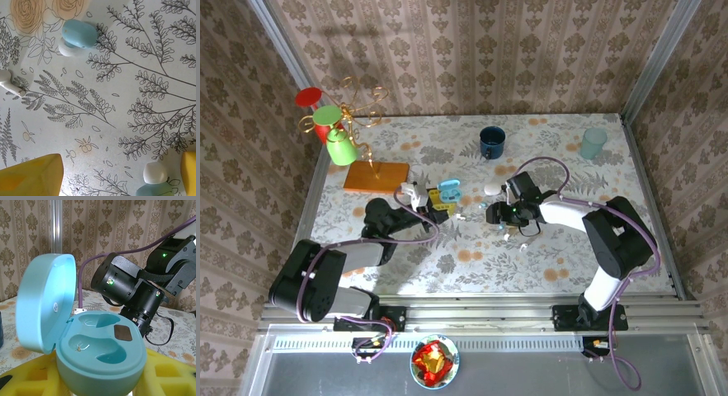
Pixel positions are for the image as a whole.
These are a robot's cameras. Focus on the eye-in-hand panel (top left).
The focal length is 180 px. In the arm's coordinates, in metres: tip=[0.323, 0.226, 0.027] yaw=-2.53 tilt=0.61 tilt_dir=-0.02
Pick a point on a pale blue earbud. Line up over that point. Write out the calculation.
Pale blue earbud: pixel (155, 188)
Going straight down, the gripper lands at: (134, 150)
Offset right in the picture ≈ 0.015 m
Offset up in the picture ≈ -0.015 m
Picture right, in the arm's axes = (cos(yaw), sin(yaw)) = (cos(-2.53), sin(-2.53)) = (-0.819, -0.574)
Picture up, in the arm's axes = (-sin(yaw), cos(yaw)) = (0.574, -0.819)
Move = offset right × picture right + offset up × picture up = 0.015 × (-0.819, -0.574) + (-0.015) × (0.574, -0.819) = (-0.021, 0.004) m
Goal = tip + move = (0.323, 0.226) + (-0.021, 0.004) = (0.302, 0.230) m
Distance to move = √((-0.021)² + 0.004²) = 0.021 m
Lined up before the move (within 0.02 m)? 0.021 ≥ 0.02, so no
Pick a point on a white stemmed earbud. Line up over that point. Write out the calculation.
White stemmed earbud: pixel (7, 82)
Going straight down, the gripper lands at: (134, 150)
Offset right in the picture ≈ -0.110 m
Offset up in the picture ≈ 0.040 m
Picture right, in the arm's axes = (cos(yaw), sin(yaw)) = (cos(-2.53), sin(-2.53)) = (-0.819, -0.574)
Picture up, in the arm's axes = (-sin(yaw), cos(yaw)) = (0.574, -0.819)
Move = offset right × picture right + offset up × picture up = -0.110 × (-0.819, -0.574) + 0.040 × (0.574, -0.819) = (0.113, 0.030) m
Goal = tip + move = (0.323, 0.226) + (0.113, 0.030) = (0.436, 0.256) m
Distance to move = √(0.113² + 0.030²) = 0.117 m
Lined up before the move (within 0.02 m)? 0.117 ≥ 0.02, so no
